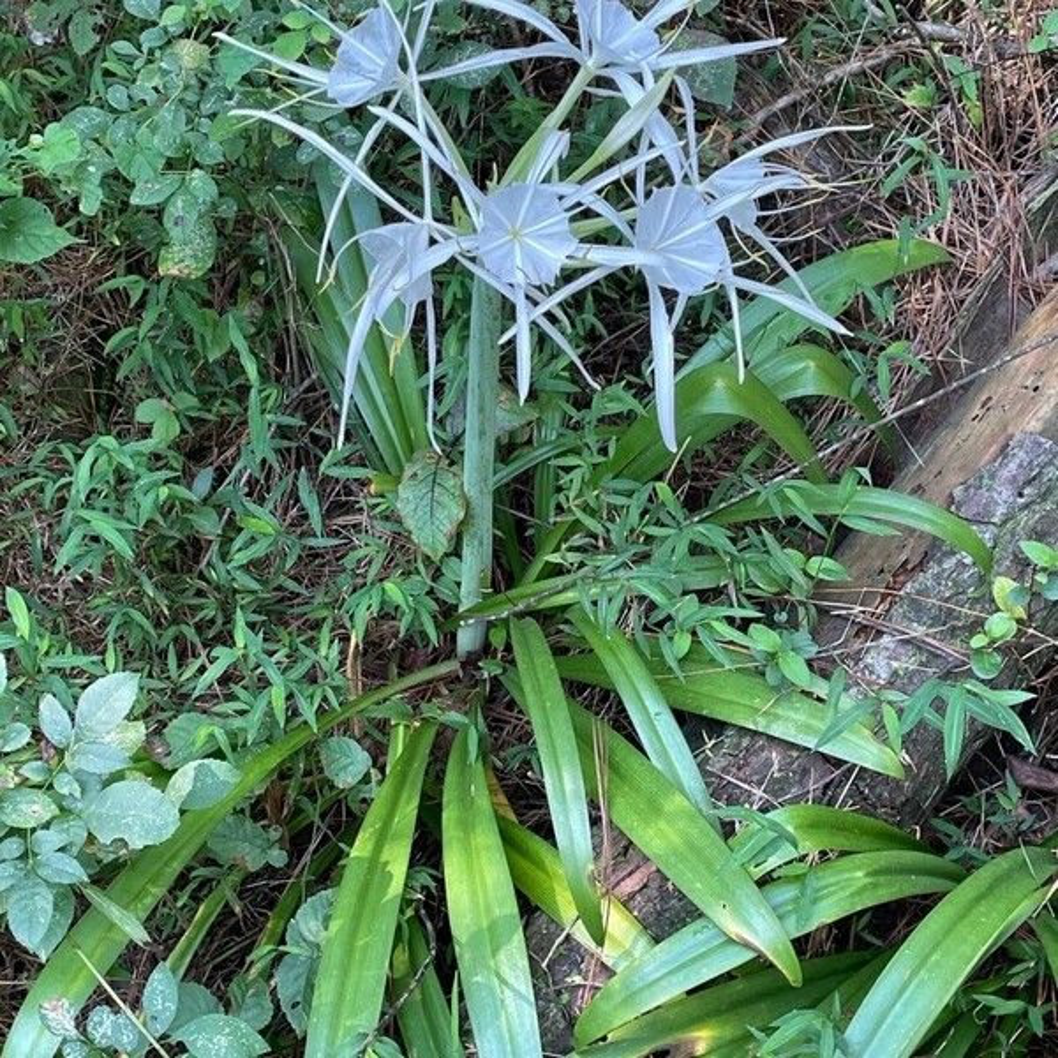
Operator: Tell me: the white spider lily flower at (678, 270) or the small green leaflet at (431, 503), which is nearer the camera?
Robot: the white spider lily flower
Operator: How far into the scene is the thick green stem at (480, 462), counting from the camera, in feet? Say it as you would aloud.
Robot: four feet
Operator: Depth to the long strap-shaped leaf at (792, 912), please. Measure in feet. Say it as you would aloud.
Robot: four feet
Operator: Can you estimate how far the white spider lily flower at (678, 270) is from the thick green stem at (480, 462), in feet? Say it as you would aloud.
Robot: one foot
